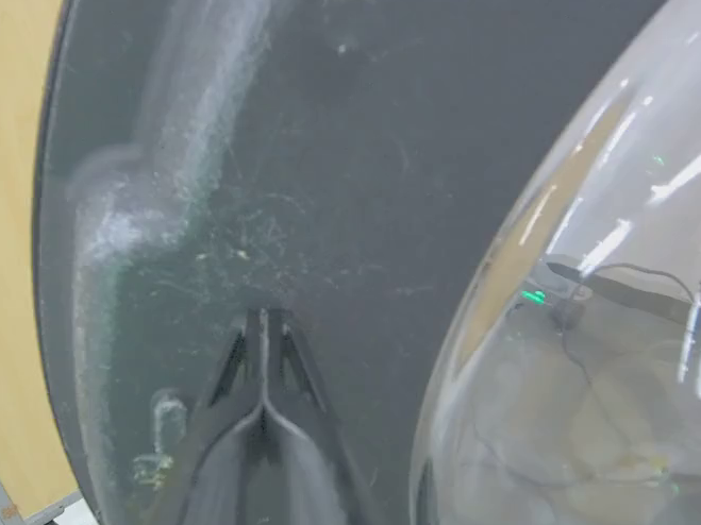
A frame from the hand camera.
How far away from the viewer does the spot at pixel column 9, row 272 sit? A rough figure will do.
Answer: 17 inches
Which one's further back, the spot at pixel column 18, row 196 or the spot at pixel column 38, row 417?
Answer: the spot at pixel column 38, row 417
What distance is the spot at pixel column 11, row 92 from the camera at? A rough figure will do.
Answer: 15 inches
